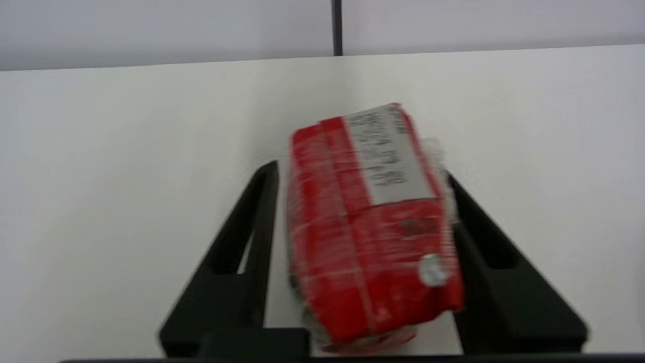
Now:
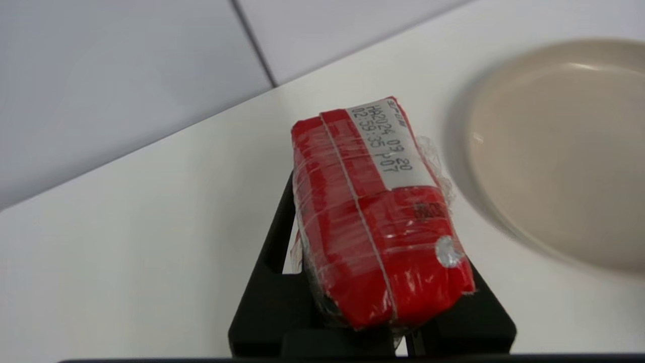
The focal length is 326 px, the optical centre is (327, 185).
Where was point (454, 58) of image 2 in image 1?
out of view
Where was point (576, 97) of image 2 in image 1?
out of view
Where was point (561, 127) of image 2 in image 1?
out of view
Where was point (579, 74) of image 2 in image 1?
out of view
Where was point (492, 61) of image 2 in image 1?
out of view
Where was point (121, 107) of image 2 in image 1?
out of view
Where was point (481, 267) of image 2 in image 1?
out of view
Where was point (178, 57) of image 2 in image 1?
out of view
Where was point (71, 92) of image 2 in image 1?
out of view
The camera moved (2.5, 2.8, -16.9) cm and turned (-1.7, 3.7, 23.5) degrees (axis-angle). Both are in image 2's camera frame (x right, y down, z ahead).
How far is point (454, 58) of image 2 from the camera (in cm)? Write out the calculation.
Match in image 1: out of view, so can't triangulate
Estimated depth ≈ 35.4 cm
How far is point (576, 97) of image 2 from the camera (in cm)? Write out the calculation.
Match in image 1: out of view, so can't triangulate
Estimated depth ≈ 30.4 cm
